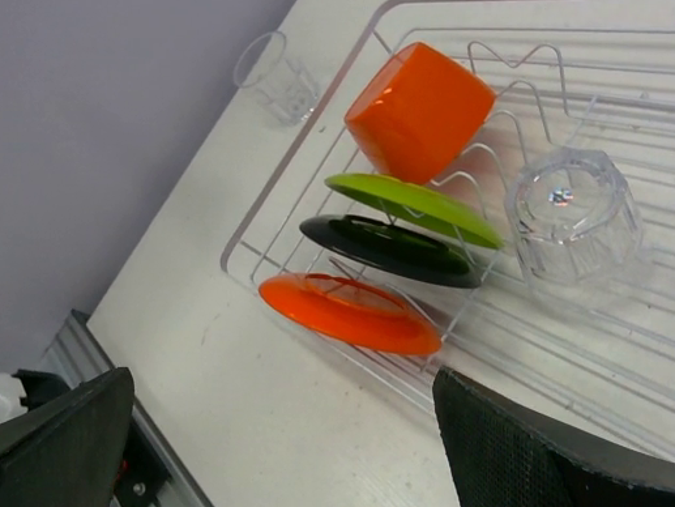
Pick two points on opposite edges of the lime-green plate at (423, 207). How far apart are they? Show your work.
True span ~ 12.4 cm
Opposite edges: (338, 175), (499, 235)
Span in pixels = sqrt((499 - 338)**2 + (235 - 175)**2) = 172 px
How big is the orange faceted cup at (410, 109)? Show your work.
True span ~ 9.6 cm
Opposite edges: (373, 80), (461, 150)
Span in pixels = sqrt((461 - 373)**2 + (150 - 80)**2) = 112 px
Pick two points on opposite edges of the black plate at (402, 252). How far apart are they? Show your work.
True span ~ 13.7 cm
Opposite edges: (304, 222), (477, 275)
Span in pixels = sqrt((477 - 304)**2 + (275 - 222)**2) = 181 px
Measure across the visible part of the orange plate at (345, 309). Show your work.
True span ~ 14.1 cm
Opposite edges: (263, 282), (440, 341)
Span in pixels = sqrt((440 - 263)**2 + (341 - 282)**2) = 187 px
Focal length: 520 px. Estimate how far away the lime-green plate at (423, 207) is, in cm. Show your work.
Distance from the camera = focal length * true span / span in pixels = 520 * 12.4 / 172 = 37.5 cm
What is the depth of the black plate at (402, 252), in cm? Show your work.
Distance from the camera = focal length * true span / span in pixels = 520 * 13.7 / 181 = 39.4 cm
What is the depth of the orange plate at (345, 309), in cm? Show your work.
Distance from the camera = focal length * true span / span in pixels = 520 * 14.1 / 187 = 39.2 cm
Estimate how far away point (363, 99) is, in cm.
43.4
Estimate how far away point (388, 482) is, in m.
0.419
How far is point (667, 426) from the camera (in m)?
0.321
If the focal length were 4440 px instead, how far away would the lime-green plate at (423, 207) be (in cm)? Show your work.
Distance from the camera = focal length * true span / span in pixels = 4440 * 12.4 / 172 = 320.1 cm
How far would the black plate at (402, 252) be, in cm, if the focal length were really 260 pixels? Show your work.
Distance from the camera = focal length * true span / span in pixels = 260 * 13.7 / 181 = 19.7 cm
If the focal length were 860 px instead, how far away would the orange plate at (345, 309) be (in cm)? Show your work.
Distance from the camera = focal length * true span / span in pixels = 860 * 14.1 / 187 = 64.8 cm
